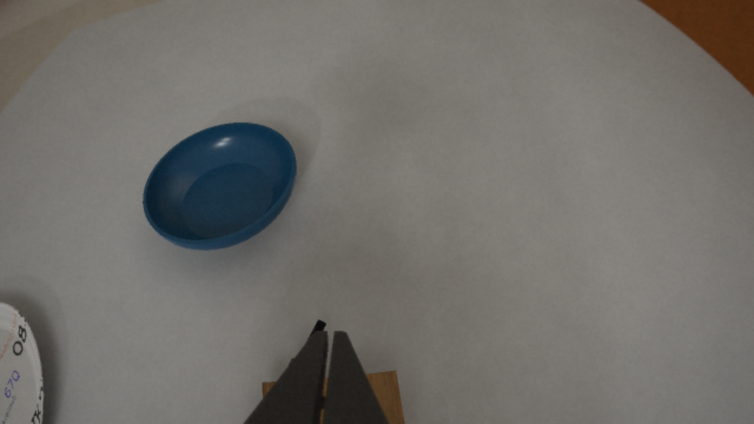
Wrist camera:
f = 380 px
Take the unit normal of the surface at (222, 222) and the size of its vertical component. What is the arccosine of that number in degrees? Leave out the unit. 0
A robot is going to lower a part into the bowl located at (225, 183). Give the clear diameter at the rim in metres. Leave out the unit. 0.090
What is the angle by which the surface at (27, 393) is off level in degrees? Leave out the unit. 0
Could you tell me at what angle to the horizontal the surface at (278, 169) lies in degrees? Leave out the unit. 39
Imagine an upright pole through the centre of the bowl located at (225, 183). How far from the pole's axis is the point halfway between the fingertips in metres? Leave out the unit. 0.132
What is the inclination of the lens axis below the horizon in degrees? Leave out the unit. 52
